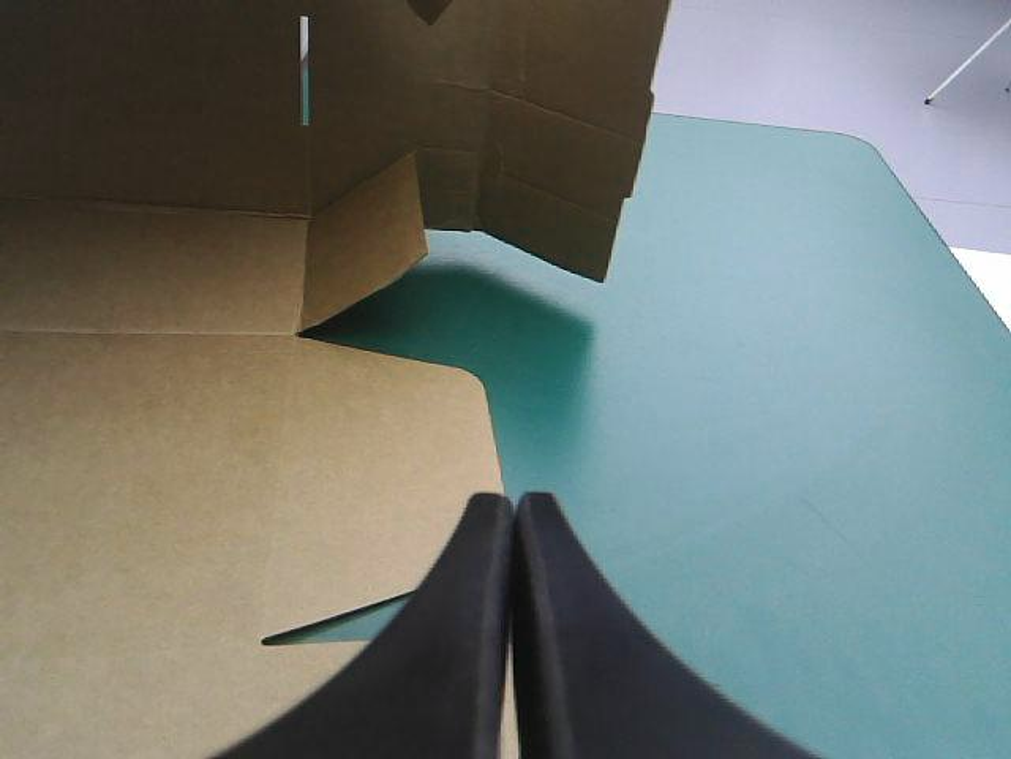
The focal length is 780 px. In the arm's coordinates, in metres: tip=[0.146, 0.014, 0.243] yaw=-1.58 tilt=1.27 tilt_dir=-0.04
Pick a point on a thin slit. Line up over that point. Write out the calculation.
Thin slit: pixel (340, 619)
Where the gripper would land: below the image
Offset right in the image ≈ -0.043 m
Offset up in the image ≈ 0.082 m
Image right, in the arm's axes = (cos(yaw), sin(yaw)) = (cos(-1.58), sin(-1.58)) = (-0.009, -1.000)
Image up, in the arm's axes = (-sin(yaw), cos(yaw)) = (1.000, -0.009)
Move = offset right × image right + offset up × image up = -0.043 × (-0.009, -1.000) + 0.082 × (1.000, -0.009) = (0.082, 0.042) m
Target = tip + move = (0.146, 0.014) + (0.082, 0.042) = (0.228, 0.056) m
Distance to move = √(0.082² + 0.042²) = 0.092 m
Lined up to begin with (within 0.02 m)? 0.092 ≥ 0.02, so no
